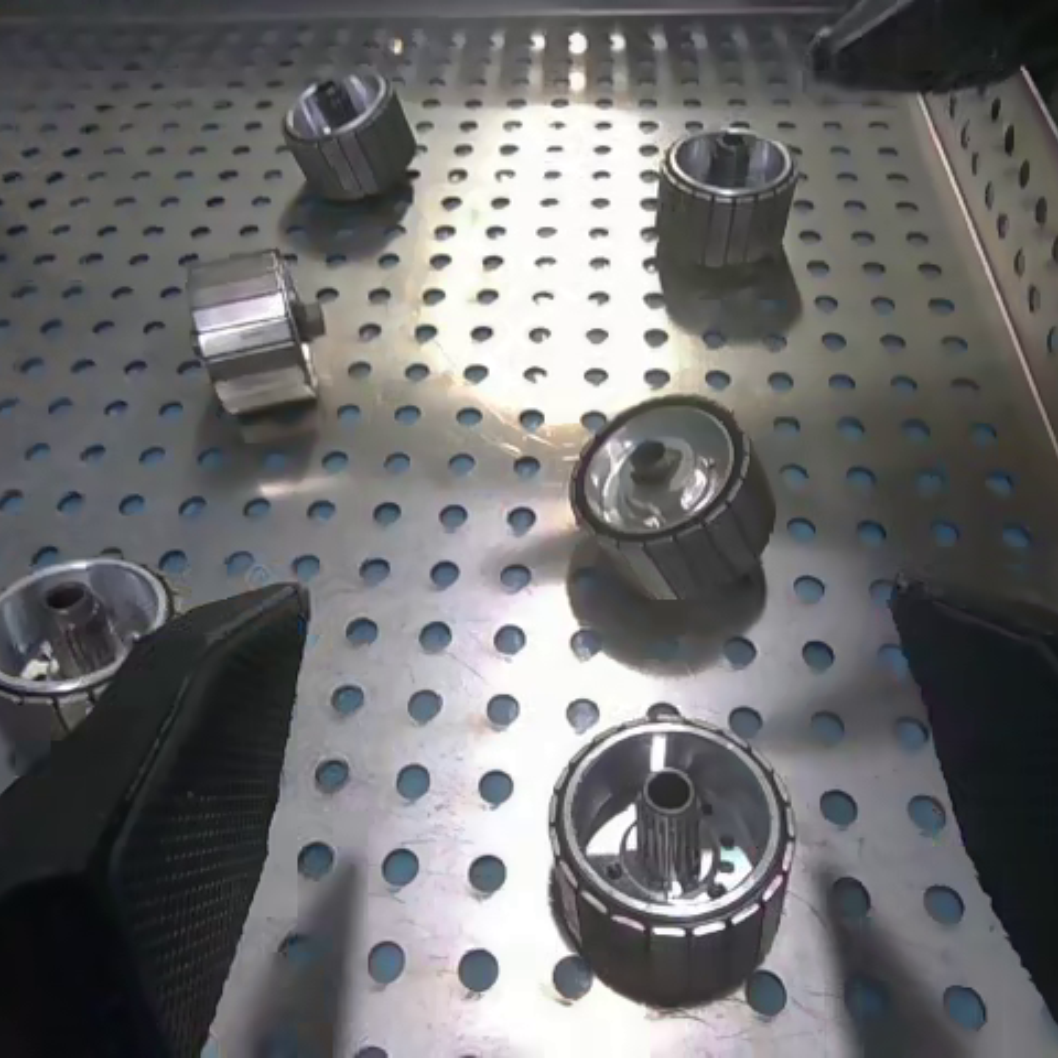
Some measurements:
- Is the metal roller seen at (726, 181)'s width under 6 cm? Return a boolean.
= true
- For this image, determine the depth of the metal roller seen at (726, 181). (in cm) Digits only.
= 23.4
